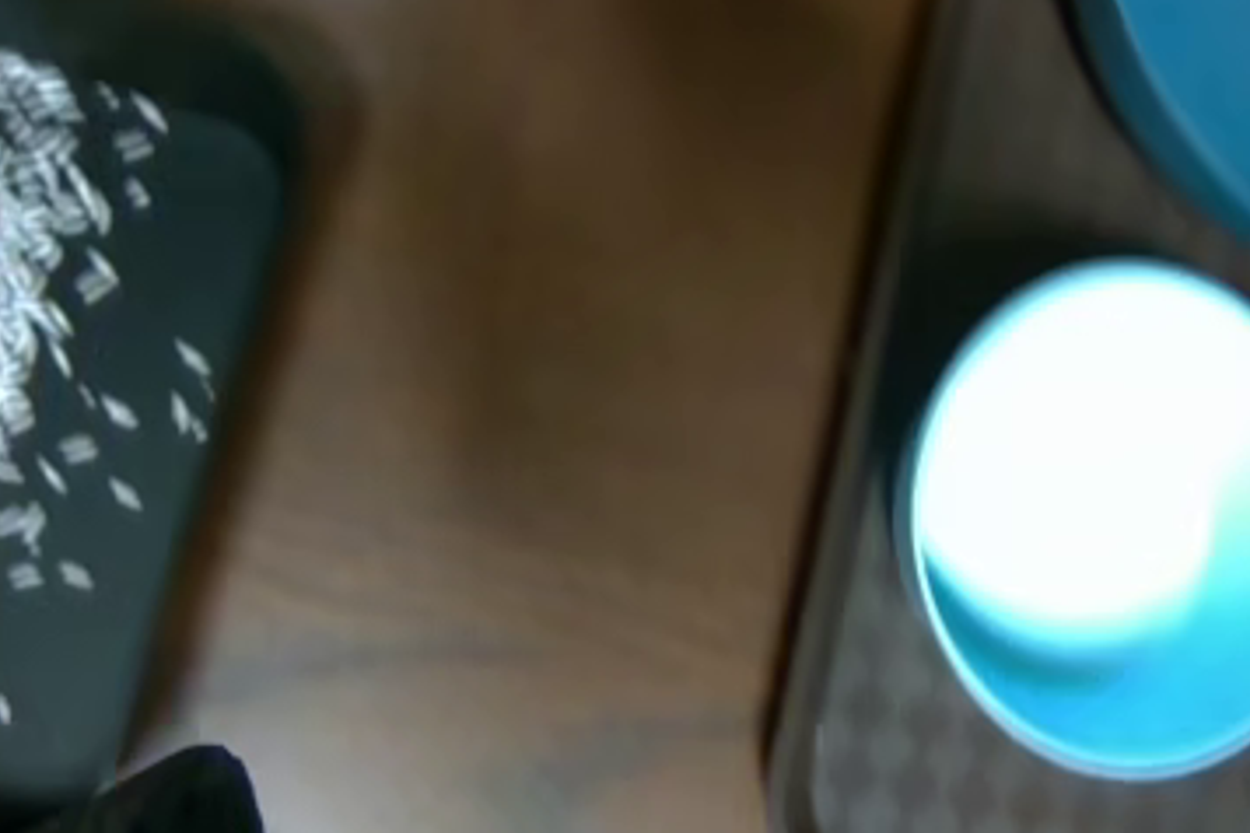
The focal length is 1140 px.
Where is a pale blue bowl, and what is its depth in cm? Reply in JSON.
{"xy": [1143, 698], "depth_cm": 29.6}
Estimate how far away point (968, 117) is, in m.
0.319
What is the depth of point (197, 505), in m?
0.260
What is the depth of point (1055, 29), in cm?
33.0
